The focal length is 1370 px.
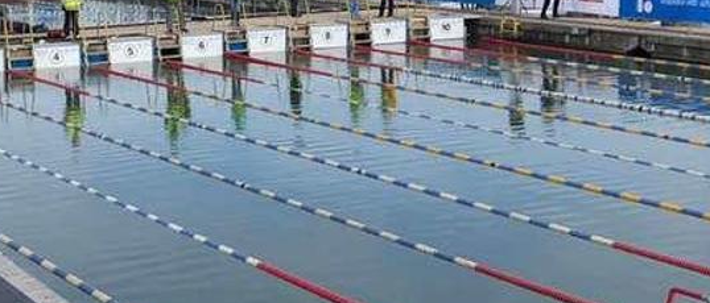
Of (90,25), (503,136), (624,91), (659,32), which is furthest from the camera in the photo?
(90,25)

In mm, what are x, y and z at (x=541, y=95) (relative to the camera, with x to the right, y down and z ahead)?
(2560, -782, 19582)

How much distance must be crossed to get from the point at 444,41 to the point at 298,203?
14.1 metres

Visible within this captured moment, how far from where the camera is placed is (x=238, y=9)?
26.3 m

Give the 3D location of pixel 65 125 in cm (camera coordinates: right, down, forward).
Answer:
(-372, -33, 1742)

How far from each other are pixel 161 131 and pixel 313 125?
6.18 feet

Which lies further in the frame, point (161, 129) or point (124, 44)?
point (124, 44)

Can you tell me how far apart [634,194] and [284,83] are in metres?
8.69

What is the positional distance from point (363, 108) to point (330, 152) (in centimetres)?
335

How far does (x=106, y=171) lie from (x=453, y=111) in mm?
5500

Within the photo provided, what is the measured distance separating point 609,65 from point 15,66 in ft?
32.1

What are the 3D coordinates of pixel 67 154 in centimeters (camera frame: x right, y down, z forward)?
(-326, 4, 1542)

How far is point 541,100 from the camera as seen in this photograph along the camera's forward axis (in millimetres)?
19150

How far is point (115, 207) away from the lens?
12.7 metres

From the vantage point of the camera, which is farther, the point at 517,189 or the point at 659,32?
the point at 659,32

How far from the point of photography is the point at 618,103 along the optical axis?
1908cm

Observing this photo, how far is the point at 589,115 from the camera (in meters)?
18.0

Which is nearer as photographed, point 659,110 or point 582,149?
point 582,149

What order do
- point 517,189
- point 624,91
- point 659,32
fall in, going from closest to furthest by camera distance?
point 517,189, point 624,91, point 659,32

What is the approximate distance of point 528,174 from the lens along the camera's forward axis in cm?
1401

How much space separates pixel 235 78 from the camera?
21.6m

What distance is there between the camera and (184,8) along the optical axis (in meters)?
28.8

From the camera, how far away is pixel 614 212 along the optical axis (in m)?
12.5
